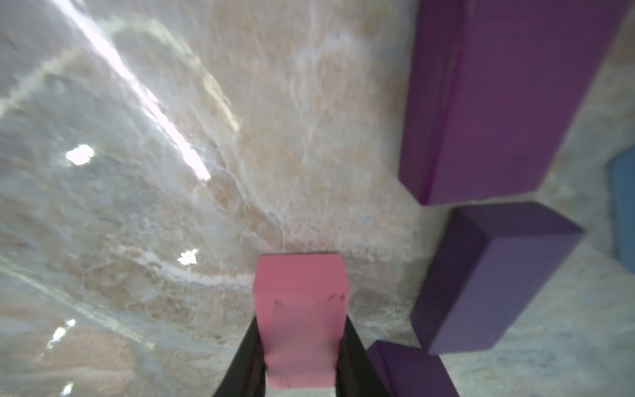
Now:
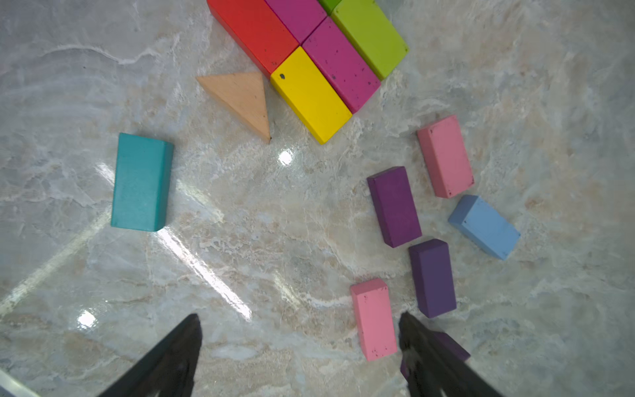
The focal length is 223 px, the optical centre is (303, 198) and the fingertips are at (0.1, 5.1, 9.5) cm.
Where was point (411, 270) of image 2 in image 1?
[433, 256]
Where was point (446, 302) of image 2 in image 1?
[484, 332]
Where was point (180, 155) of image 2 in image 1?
out of view
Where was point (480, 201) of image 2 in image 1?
out of view
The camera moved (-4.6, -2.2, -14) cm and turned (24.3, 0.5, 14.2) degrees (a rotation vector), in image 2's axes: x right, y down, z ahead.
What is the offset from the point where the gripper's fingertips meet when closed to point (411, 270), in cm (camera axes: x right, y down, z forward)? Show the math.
Match in image 1: (433, 256)
Lens distortion: small
Corrected for the turn = (433, 256) rotated by (-24.3, -0.5, -14.2) degrees = (481, 331)
Disparity in x = 481 - 411 = 70 px
Pixels from centre = 481 - 303 = 178 px
Depth = (focal length * move right - pixels from centre * move ahead) / disparity = (223 * (-4.6) - 178 * (-14)) / 70 = (-1025.8 - (-2492)) / 70 = 1466.2 / 70 = 20.9 cm
Right of the camera: about 10.2 cm
Down from the camera: about 6.3 cm
Offset = (right, down, depth) - fingertips = (10.2, 6.3, 20.9) - (0.1, 5.1, 9.5) = (10.1, 1.2, 11.4) cm
Between the fingers? no
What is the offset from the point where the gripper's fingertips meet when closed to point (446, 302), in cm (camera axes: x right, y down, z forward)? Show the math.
Match in image 1: (484, 332)
Lens distortion: small
Corrected for the turn = (484, 332) rotated by (-24.3, -0.5, -14.2) degrees = (606, 430)
Disparity in x = 606 - 446 = 160 px
Pixels from centre = 606 - 303 = 303 px
Depth = (focal length * move right - pixels from centre * move ahead) / disparity = (223 * (-4.6) - 303 * (-14)) / 160 = (-1025.8 - (-4242)) / 160 = 3216.2 / 160 = 20.1 cm
Right of the camera: about 12.9 cm
Down from the camera: about 8.8 cm
Offset = (right, down, depth) - fingertips = (12.9, 8.8, 20.1) - (0.1, 5.1, 9.5) = (12.8, 3.7, 10.6) cm
Between the fingers? no
